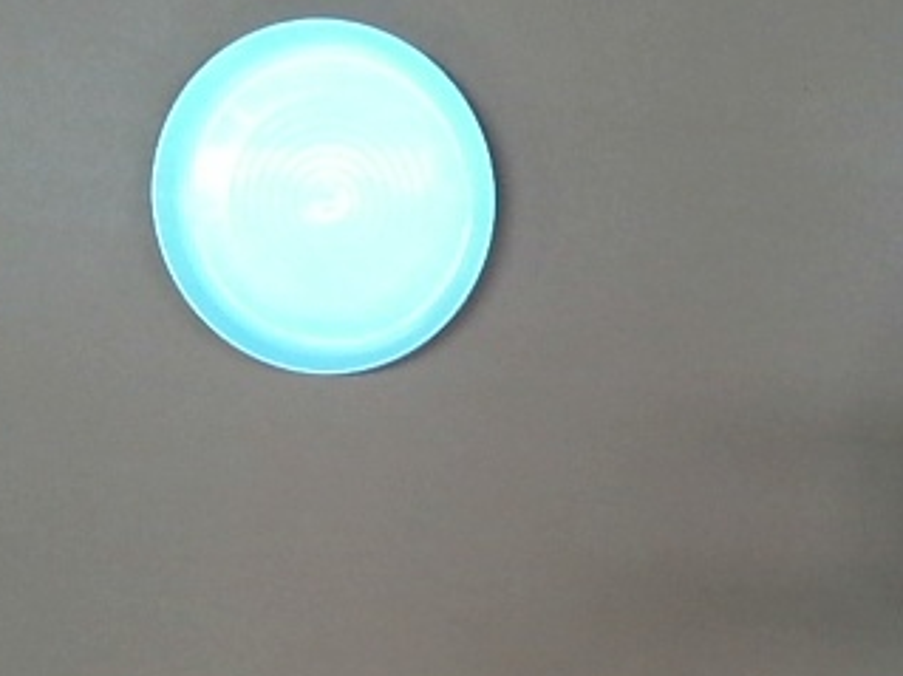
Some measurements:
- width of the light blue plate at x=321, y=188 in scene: 18.5 cm
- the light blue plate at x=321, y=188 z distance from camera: 59.2 cm
